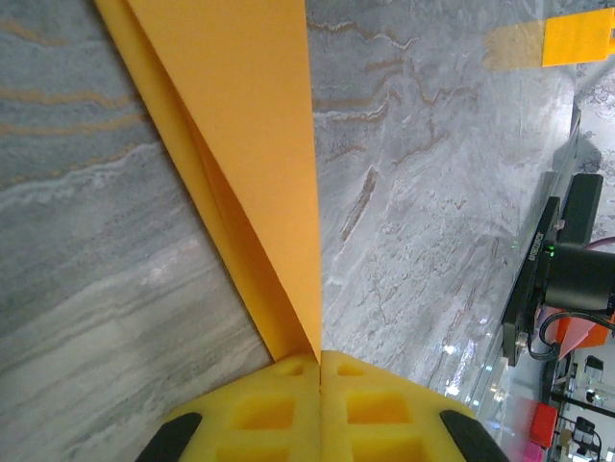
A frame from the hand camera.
To aim at the orange paper near (218, 67), where should the TCP go, across and up or down? Answer: Move the gripper 0.7 inches left and 2.7 inches up.
